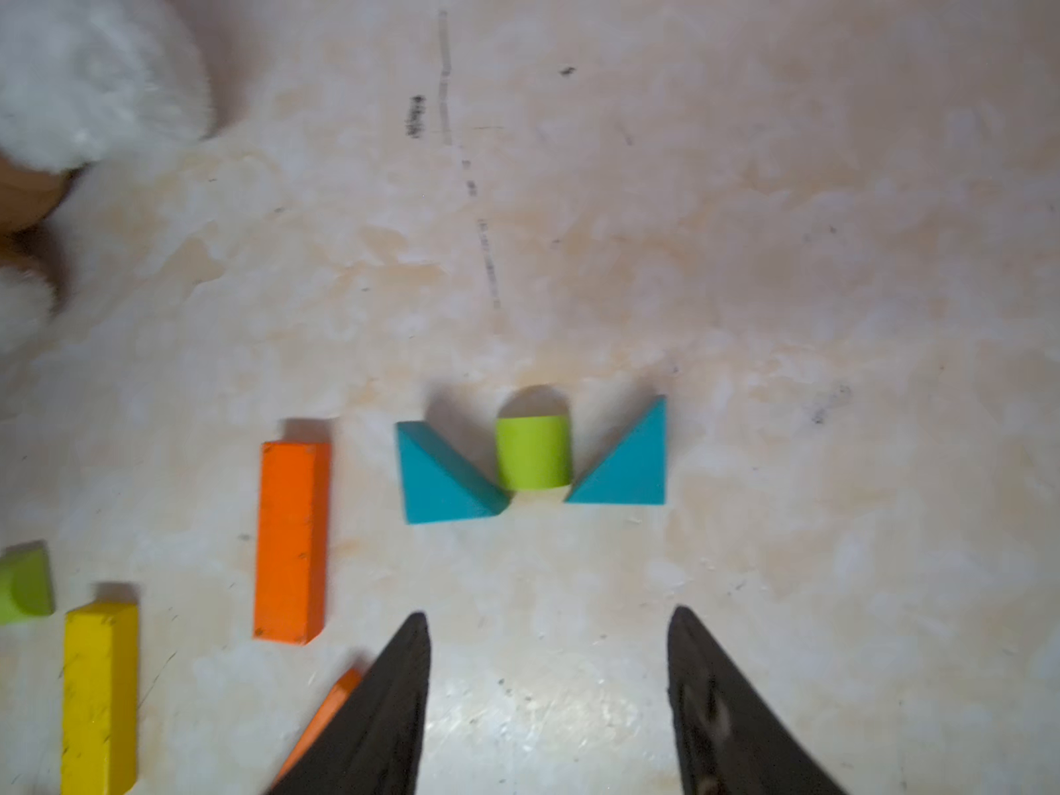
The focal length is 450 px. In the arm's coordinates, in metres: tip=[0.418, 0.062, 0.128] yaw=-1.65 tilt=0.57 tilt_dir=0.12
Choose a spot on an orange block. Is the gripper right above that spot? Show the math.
Orange block: pixel (295, 465)
Where the gripper would land: (568, 537)
Offset right in the image ≈ -0.133 m
Offset up in the image ≈ 0.030 m
Image right, in the arm's axes = (cos(yaw), sin(yaw)) = (cos(-1.65), sin(-1.65)) = (-0.079, -0.997)
Image up, in the arm's axes = (-sin(yaw), cos(yaw)) = (0.997, -0.079)
Move = offset right × image right + offset up × image up = -0.133 × (-0.079, -0.997) + 0.030 × (0.997, -0.079) = (0.040, 0.130) m
Target = tip + move = (0.418, 0.062) + (0.040, 0.130) = (0.458, 0.192) m
Distance to move = √(0.040² + 0.130²) = 0.136 m
Lined up (within 0.02 m)? 0.136 ≥ 0.02, so no
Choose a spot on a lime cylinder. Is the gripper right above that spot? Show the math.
Lime cylinder: pixel (533, 440)
Where the gripper would land: (568, 537)
Offset right in the image ≈ -0.014 m
Offset up in the image ≈ 0.042 m
Image right, in the arm's axes = (cos(yaw), sin(yaw)) = (cos(-1.65), sin(-1.65)) = (-0.079, -0.997)
Image up, in the arm's axes = (-sin(yaw), cos(yaw)) = (0.997, -0.079)
Move = offset right × image right + offset up × image up = -0.014 × (-0.079, -0.997) + 0.042 × (0.997, -0.079) = (0.043, 0.011) m
Target = tip + move = (0.418, 0.062) + (0.043, 0.011) = (0.461, 0.073) m
Distance to move = √(0.043² + 0.011²) = 0.044 m
Lined up (within 0.02 m)? 0.044 ≥ 0.02, so no
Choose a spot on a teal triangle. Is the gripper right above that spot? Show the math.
Teal triangle: pixel (626, 481)
Where the gripper would land: (568, 537)
Offset right in the image ≈ 0.025 m
Offset up in the image ≈ 0.026 m
Image right, in the arm's axes = (cos(yaw), sin(yaw)) = (cos(-1.65), sin(-1.65)) = (-0.079, -0.997)
Image up, in the arm's axes = (-sin(yaw), cos(yaw)) = (0.997, -0.079)
Move = offset right × image right + offset up × image up = 0.025 × (-0.079, -0.997) + 0.026 × (0.997, -0.079) = (0.024, -0.027) m
Target = tip + move = (0.418, 0.062) + (0.024, -0.027) = (0.442, 0.035) m
Distance to move = √(0.024² + (-0.027)²) = 0.036 m
Lined up (within 0.02 m)? 0.036 ≥ 0.02, so no
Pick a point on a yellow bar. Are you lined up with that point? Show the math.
Yellow bar: pixel (101, 633)
Where the gripper would land: (568, 537)
Offset right in the image ≈ -0.242 m
Offset up in the image ≈ -0.053 m
Image right, in the arm's axes = (cos(yaw), sin(yaw)) = (cos(-1.65), sin(-1.65)) = (-0.079, -0.997)
Image up, in the arm's axes = (-sin(yaw), cos(yaw)) = (0.997, -0.079)
Move = offset right × image right + offset up × image up = -0.242 × (-0.079, -0.997) + (-0.053) × (0.997, -0.079) = (-0.034, 0.245) m
Target = tip + move = (0.418, 0.062) + (-0.034, 0.245) = (0.384, 0.307) m
Distance to move = √((-0.034)² + 0.245²) = 0.247 m
Lined up (within 0.02 m)? 0.247 ≥ 0.02, so no
